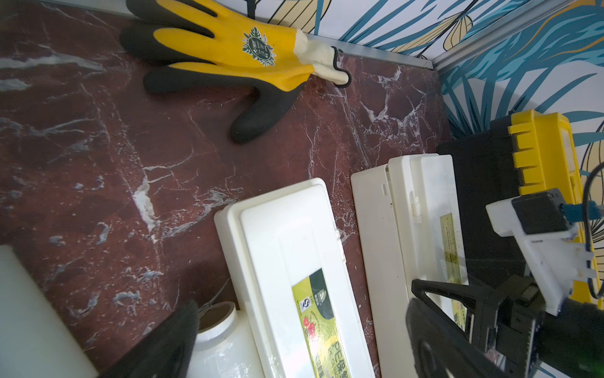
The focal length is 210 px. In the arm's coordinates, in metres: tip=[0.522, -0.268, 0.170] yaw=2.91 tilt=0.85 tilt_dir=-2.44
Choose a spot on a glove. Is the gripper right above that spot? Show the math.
Glove: pixel (221, 49)
Going straight down, the gripper lands at: (251, 281)
Error right in the picture ≈ -0.019 m
Error up in the picture ≈ 0.200 m
Picture right, in the arm's axes = (cos(yaw), sin(yaw)) = (cos(2.91), sin(2.91)) = (-0.973, 0.230)
Picture up, in the arm's axes = (-sin(yaw), cos(yaw)) = (-0.230, -0.973)
Move = error right × picture right + error up × picture up = -0.019 × (-0.973, 0.230) + 0.200 × (-0.230, -0.973) = (-0.028, -0.199) m
New position = tip + move = (0.522, -0.268) + (-0.028, -0.199) = (0.494, -0.467) m
Distance to move = √((-0.028)² + (-0.199)²) = 0.201 m
Lined up (within 0.02 m)? 0.201 ≥ 0.02, so no
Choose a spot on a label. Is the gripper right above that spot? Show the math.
Label: pixel (311, 295)
Going straight down, the gripper lands at: (251, 281)
Error right in the picture ≈ 0.045 m
Error up in the picture ≈ -0.013 m
Picture right, in the arm's axes = (cos(yaw), sin(yaw)) = (cos(2.91), sin(2.91)) = (-0.973, 0.230)
Picture up, in the arm's axes = (-sin(yaw), cos(yaw)) = (-0.230, -0.973)
Move = error right × picture right + error up × picture up = 0.045 × (-0.973, 0.230) + (-0.013) × (-0.230, -0.973) = (-0.041, 0.023) m
New position = tip + move = (0.522, -0.268) + (-0.041, 0.023) = (0.481, -0.245) m
Distance to move = √((-0.041)² + 0.023²) = 0.047 m
Lined up (within 0.02 m)? 0.047 ≥ 0.02, so no
